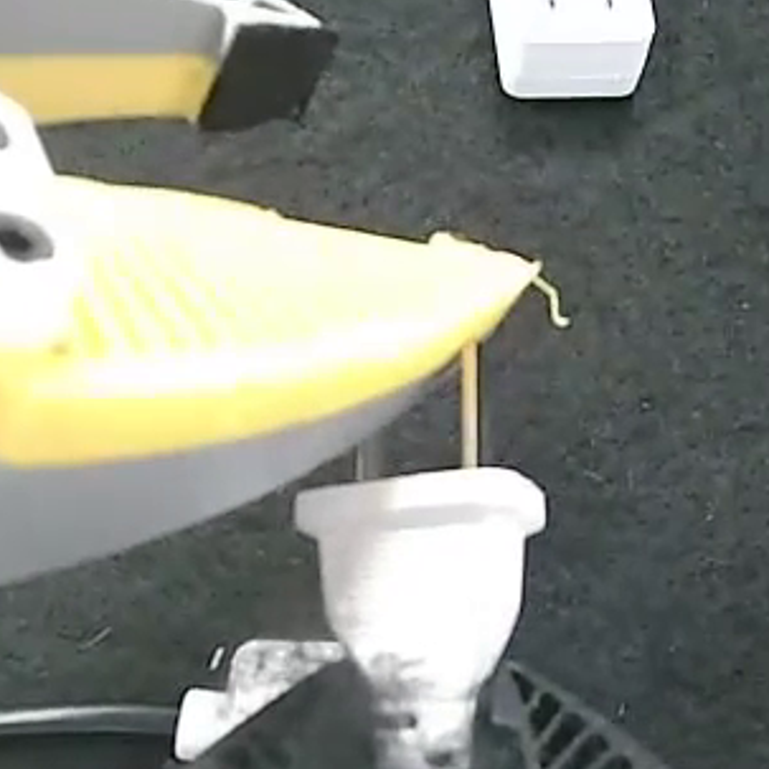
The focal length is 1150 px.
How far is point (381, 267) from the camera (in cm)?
10.6
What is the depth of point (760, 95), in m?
0.250
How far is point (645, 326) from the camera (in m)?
0.230
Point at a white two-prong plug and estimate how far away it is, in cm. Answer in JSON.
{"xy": [420, 549], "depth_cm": 11.3}
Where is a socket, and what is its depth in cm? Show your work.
Pixel: (572, 16)
Edges: (491, 26), (656, 26)
Apparent span = 656 - 491 = 165 px
Actual span ≈ 3.5 cm
Distance = focal length × actual span / apparent span = 1150 × 3.5 / 165 = 24.4 cm
